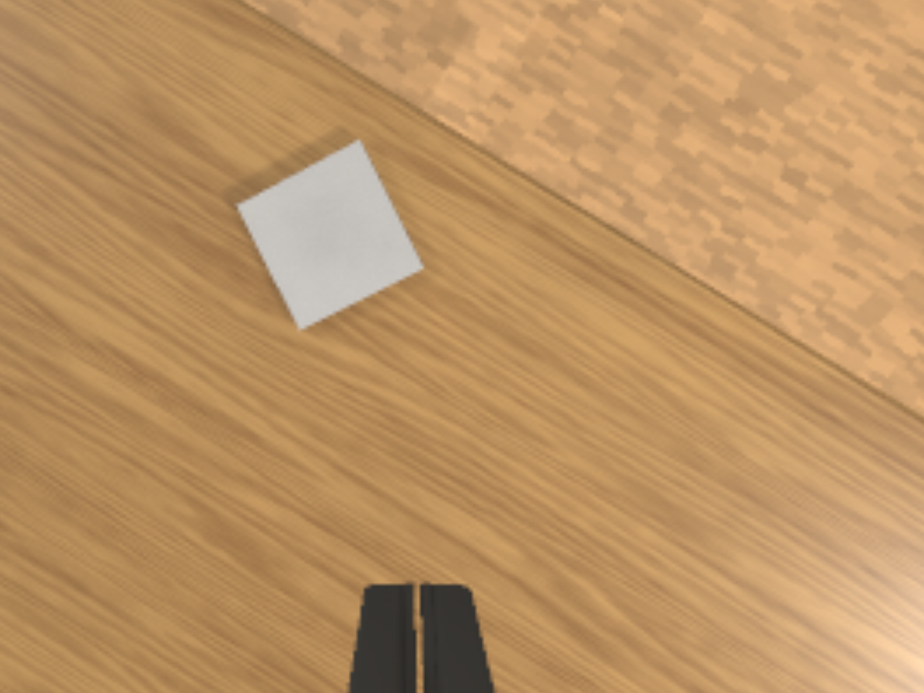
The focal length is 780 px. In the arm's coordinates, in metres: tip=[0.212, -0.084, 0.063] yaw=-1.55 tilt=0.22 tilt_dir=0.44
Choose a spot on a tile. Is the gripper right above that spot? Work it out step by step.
Tile: pixel (330, 236)
Where the gripper would land: (445, 417)
Error right in the image ≈ -0.039 m
Error up in the image ≈ 0.062 m
Image right, in the arm's axes = (cos(yaw), sin(yaw)) = (cos(-1.55), sin(-1.55)) = (0.021, -1.000)
Image up, in the arm's axes = (-sin(yaw), cos(yaw)) = (1.000, 0.021)
Move = error right × image right + error up × image up = -0.039 × (0.021, -1.000) + 0.062 × (1.000, 0.021) = (0.061, 0.040) m
Target = tip + move = (0.212, -0.084) + (0.061, 0.040) = (0.273, -0.044) m
Length of the move = √(0.061² + 0.040²) = 0.073 m
Lined up (within 0.02 m)? 0.073 ≥ 0.02, so no
